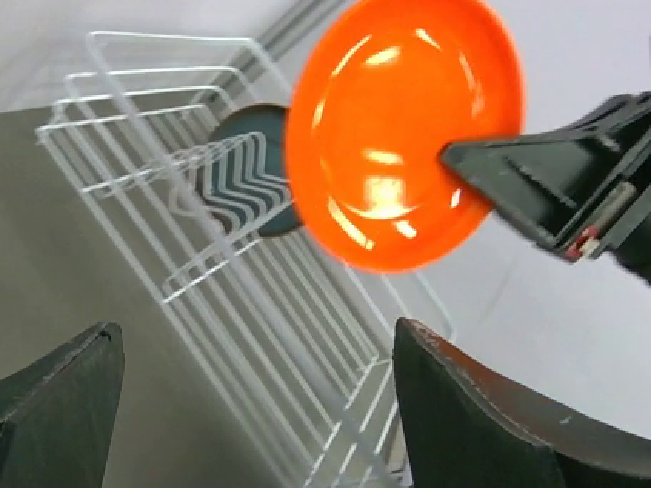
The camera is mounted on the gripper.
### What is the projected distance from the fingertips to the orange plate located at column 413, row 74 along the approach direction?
20.2 centimeters

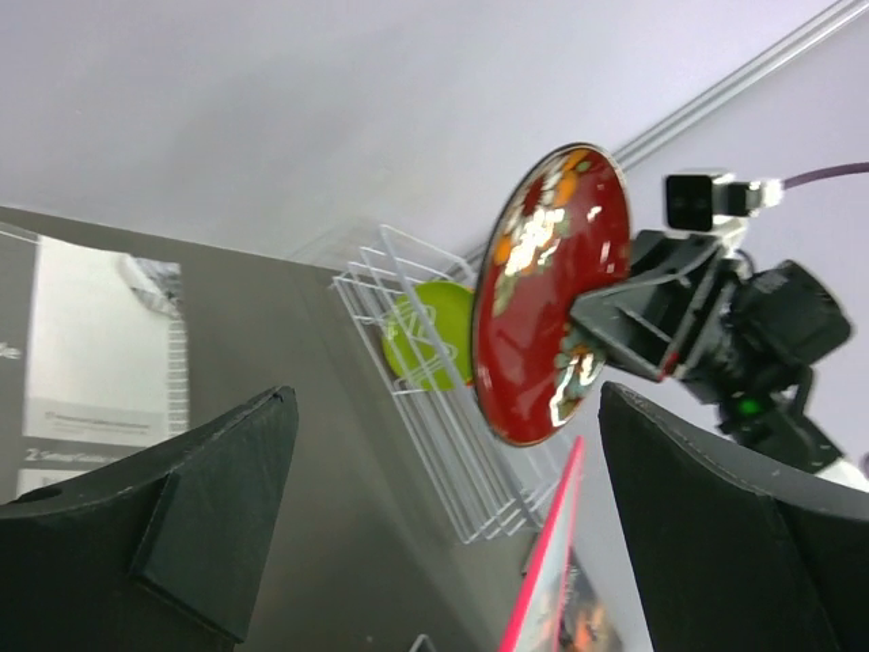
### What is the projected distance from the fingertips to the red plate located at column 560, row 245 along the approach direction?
13.8 centimeters

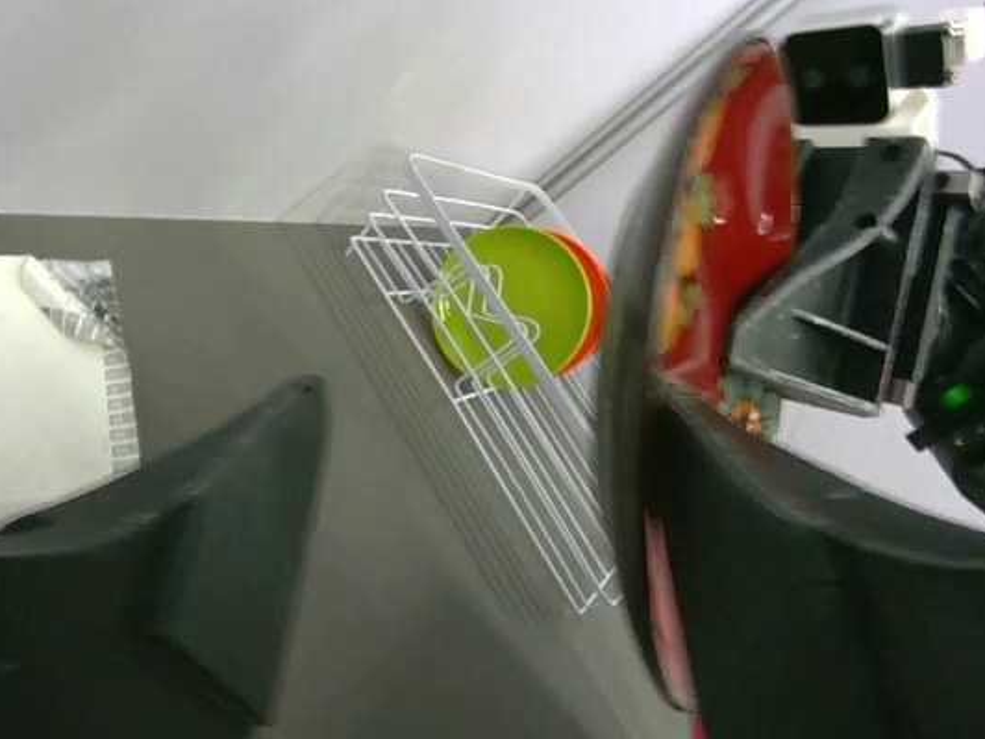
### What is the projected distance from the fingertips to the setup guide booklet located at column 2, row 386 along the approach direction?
9.4 centimeters

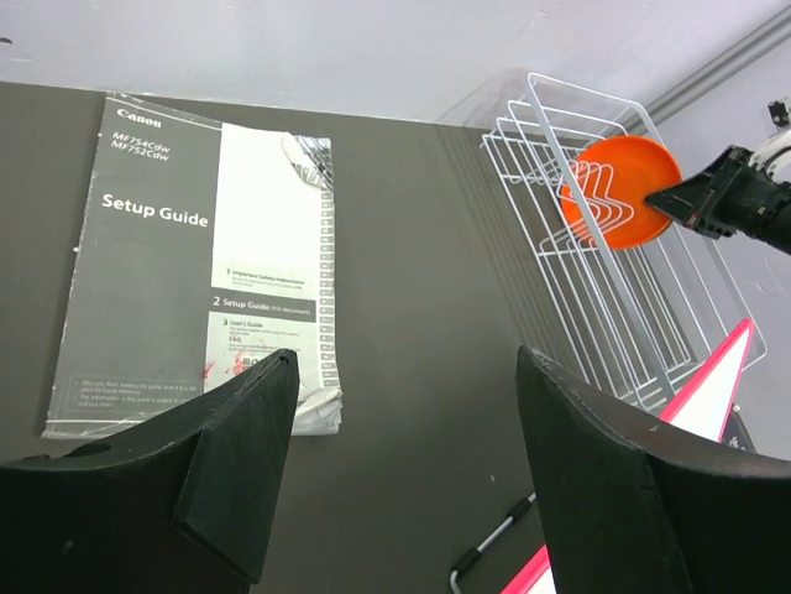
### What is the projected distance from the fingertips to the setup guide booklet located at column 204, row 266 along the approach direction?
16.4 centimeters

